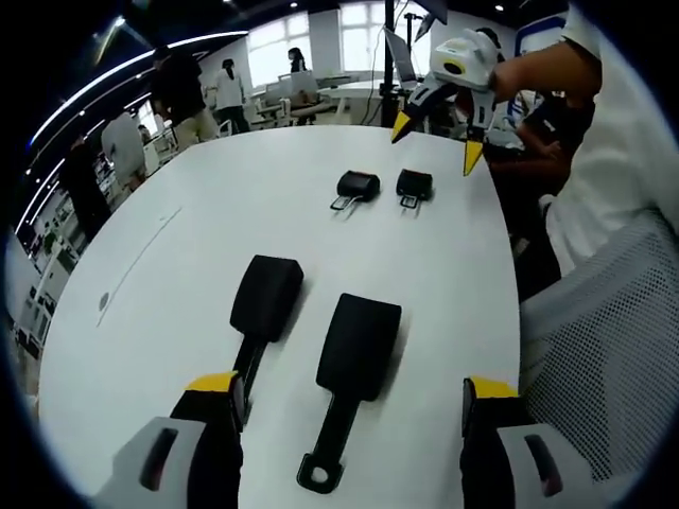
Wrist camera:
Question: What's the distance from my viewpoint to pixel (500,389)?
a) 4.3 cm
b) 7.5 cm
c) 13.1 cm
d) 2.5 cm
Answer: b

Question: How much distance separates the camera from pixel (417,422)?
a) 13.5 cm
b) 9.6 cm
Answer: a

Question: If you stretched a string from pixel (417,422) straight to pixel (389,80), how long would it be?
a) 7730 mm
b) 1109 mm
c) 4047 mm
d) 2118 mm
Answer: b

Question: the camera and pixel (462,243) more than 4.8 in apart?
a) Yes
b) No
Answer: a

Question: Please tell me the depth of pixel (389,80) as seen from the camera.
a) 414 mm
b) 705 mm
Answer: b

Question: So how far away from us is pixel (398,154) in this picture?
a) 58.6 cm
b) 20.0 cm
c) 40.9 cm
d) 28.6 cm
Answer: c

